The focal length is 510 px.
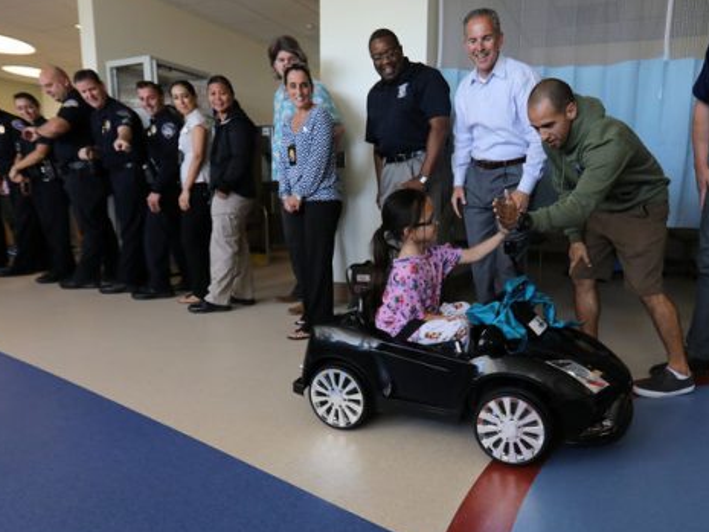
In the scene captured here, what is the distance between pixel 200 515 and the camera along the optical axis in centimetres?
121

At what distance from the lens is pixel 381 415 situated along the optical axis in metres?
1.72

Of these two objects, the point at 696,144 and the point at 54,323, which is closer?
the point at 696,144

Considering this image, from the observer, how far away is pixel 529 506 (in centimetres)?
118

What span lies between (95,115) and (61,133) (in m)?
0.27

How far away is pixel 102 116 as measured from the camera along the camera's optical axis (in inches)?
134

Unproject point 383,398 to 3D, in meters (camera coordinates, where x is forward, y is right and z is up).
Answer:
(1.53, 0.09, -0.40)

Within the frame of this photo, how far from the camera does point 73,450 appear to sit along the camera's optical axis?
1.54 m

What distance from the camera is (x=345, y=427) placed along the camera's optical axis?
1611 mm

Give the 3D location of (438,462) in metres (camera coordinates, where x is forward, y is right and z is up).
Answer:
(1.41, 0.24, -0.55)

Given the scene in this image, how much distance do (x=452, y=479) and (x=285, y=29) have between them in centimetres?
660

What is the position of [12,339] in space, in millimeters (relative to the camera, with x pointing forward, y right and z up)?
(2638, -1666, -360)

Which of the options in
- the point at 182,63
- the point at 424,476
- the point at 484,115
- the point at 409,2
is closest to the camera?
the point at 424,476

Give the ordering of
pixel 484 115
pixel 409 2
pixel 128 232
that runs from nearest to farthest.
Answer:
1. pixel 484 115
2. pixel 409 2
3. pixel 128 232

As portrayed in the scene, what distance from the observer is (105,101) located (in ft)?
11.4

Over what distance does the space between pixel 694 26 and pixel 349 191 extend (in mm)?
1983

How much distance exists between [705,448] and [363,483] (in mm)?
991

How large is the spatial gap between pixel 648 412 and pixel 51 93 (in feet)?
13.3

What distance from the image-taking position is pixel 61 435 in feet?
5.37

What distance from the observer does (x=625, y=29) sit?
96.6 inches

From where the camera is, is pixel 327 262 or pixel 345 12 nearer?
pixel 327 262

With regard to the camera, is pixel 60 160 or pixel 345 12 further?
pixel 60 160

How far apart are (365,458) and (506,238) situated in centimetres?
91
